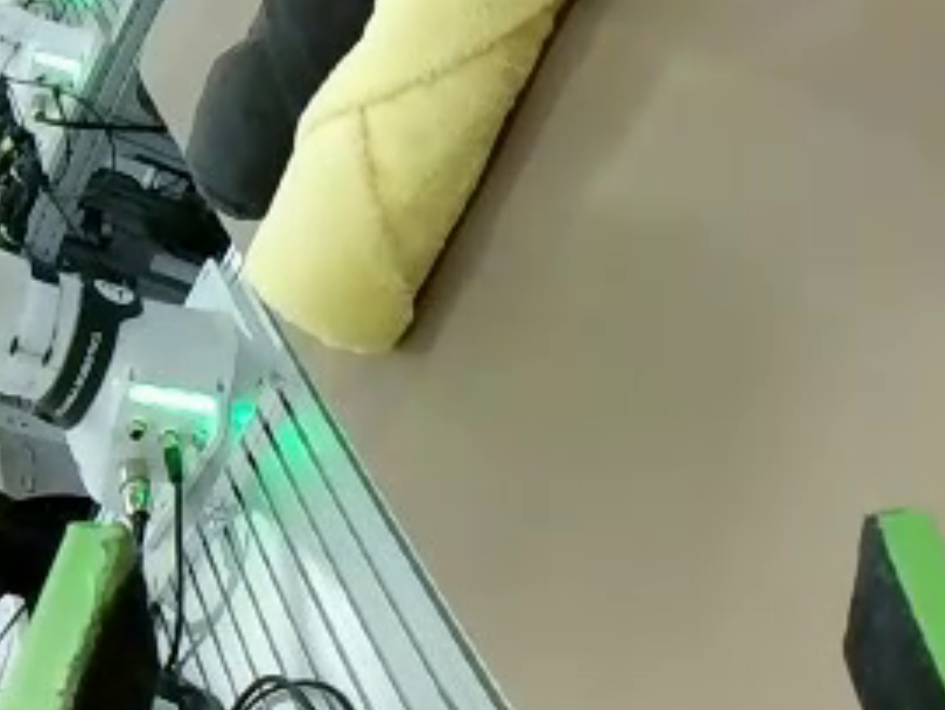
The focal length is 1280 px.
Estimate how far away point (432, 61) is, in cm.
52.5
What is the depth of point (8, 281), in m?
0.96
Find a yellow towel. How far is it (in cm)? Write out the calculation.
Location: (400, 127)
Edge pixels: (345, 60), (496, 134)
Apparent size = √((496 - 345)² + (134 - 60)²) = 168 px
Real size ≈ 7.3 cm
Depth = focal length · real size / apparent size = 1280 · 7.3 / 168 = 55.6 cm
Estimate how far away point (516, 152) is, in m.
0.55
